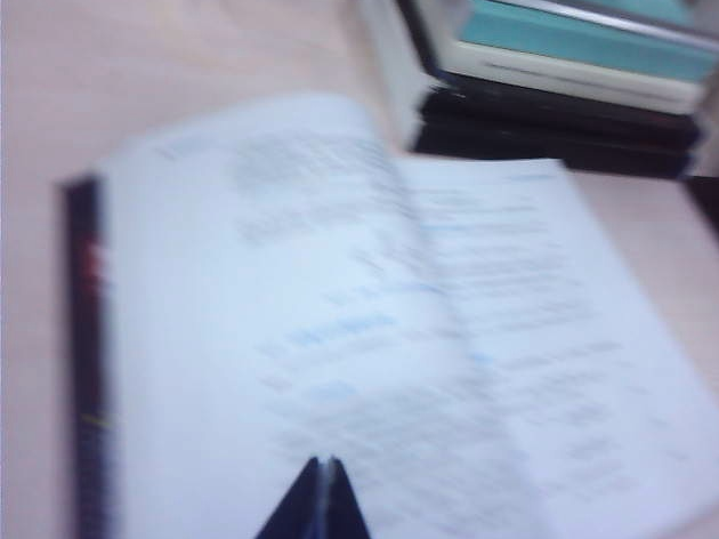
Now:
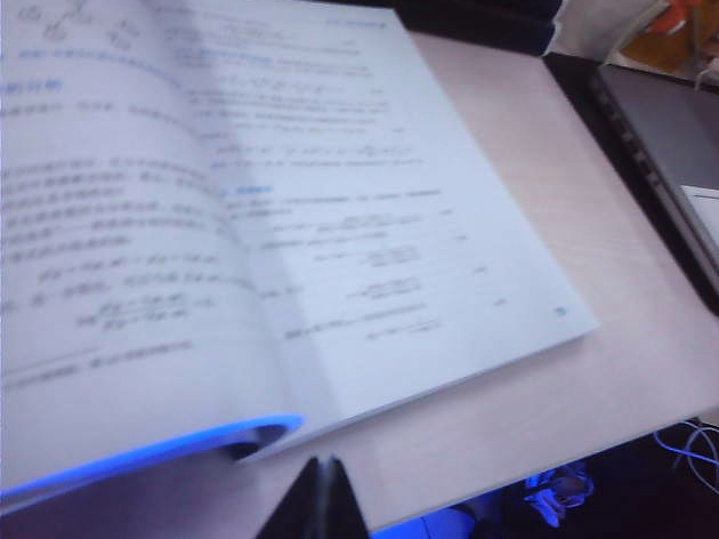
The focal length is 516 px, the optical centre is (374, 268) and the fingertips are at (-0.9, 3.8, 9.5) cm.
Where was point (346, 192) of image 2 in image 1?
[545, 353]
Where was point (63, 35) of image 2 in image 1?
[384, 274]
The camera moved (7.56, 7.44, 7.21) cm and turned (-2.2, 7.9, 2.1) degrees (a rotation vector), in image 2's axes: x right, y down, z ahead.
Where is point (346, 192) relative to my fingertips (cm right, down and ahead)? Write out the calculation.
Match in image 1: (545, 353)
Lens distortion: small
Corrected for the turn = (545, 353) rotated by (2.2, -7.9, -2.1) degrees = (471, 325)
Disparity in y = 325 - 192 = 133 px
Pixels from centre = 325 - 268 = 57 px
Depth = (focal length * move down - pixels from centre * move ahead) / disparity = (516 * 7.44 - 57 * 7.21) / 133 = (3839.04 - 410.97) / 133 = 3428.07 / 133 = 25.8 cm
Right of the camera = (x - centre x) * depth / focal length = (346 - 374) * 25.8 / 516 = -1.4 cm
Down from the camera = (y - centre y) * depth / focal length = (192 - 268) * 25.8 / 516 = -3.8 cm
From the fingertips = (right, down, depth) - fingertips = (-1.4, -3.8, 25.8) - (-0.9, 3.8, 9.5) = (-0.5, -7.6, 16.3) cm
If I closed now, would that point be between the fingertips? no
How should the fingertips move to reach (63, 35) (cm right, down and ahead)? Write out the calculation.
Match in image 1: (384, 274)
Lens distortion: small
Corrected for the turn = (384, 274) rotated by (2.2, -7.9, -2.1) degrees = (312, 255)
Disparity in x = 312 - 63 = 249 px
Pixels from centre = 312 - 374 = -62 px
Depth = (focal length * move right - pixels from centre * move ahead) / disparity = (516 * 7.56 - (-62) * 7.21) / 249 = (3900.96 - (-447.02)) / 249 = 4347.98 / 249 = 17.5 cm
Right of the camera = (x - centre x) * depth / focal length = (63 - 374) * 17.5 / 516 = -10.5 cm
Down from the camera = (y - centre y) * depth / focal length = (35 - 268) * 17.5 / 516 = -7.9 cm
From the fingertips = (right, down, depth) - fingertips = (-10.5, -7.9, 17.5) - (-0.9, 3.8, 9.5) = (-9.6, -11.7, 8.0) cm
If I closed now, would that point be between the fingertips? no
